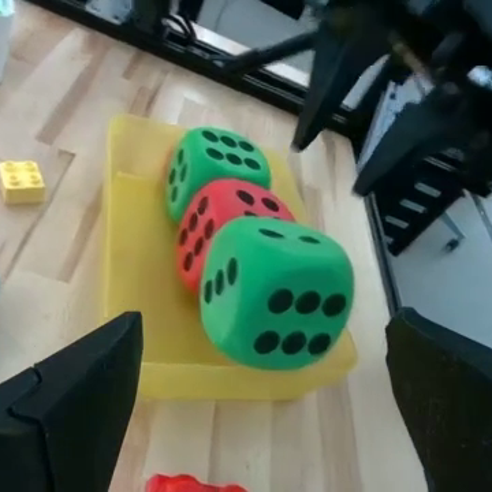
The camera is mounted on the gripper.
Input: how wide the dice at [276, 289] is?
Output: Around 3.9 in, I'd say.
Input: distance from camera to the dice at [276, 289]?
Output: The dice at [276, 289] sits about 10.1 in away.
